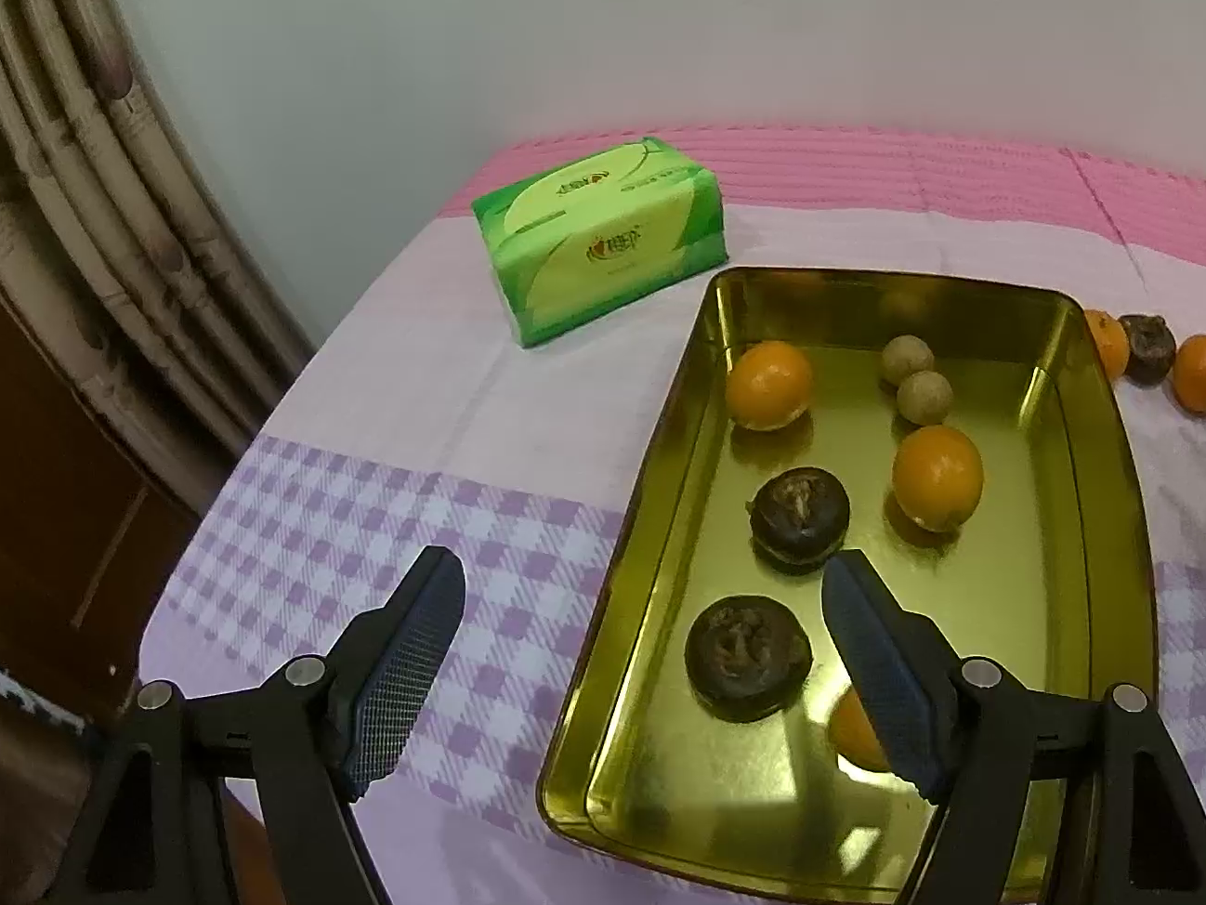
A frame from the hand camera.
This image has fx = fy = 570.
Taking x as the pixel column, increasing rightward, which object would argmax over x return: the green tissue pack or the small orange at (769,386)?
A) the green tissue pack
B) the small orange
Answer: B
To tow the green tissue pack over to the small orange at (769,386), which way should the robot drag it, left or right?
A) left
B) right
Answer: B
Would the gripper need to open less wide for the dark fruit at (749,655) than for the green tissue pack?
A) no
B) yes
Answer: B
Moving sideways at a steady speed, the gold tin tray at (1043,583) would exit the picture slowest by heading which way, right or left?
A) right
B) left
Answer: B
